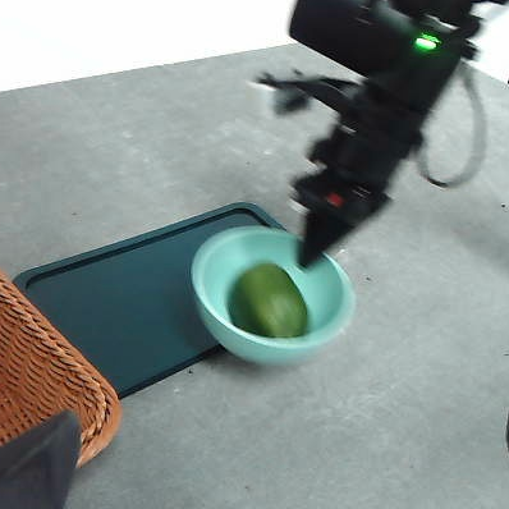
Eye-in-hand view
lateral gap from the gripper to the wicker basket at column 18, row 372	Left by 201 millimetres.
left or right from the fingertips to the teal bowl at column 233, row 251	Left.
remaining stroke from the jaw tips to the wicker basket at column 18, row 372	266 millimetres.
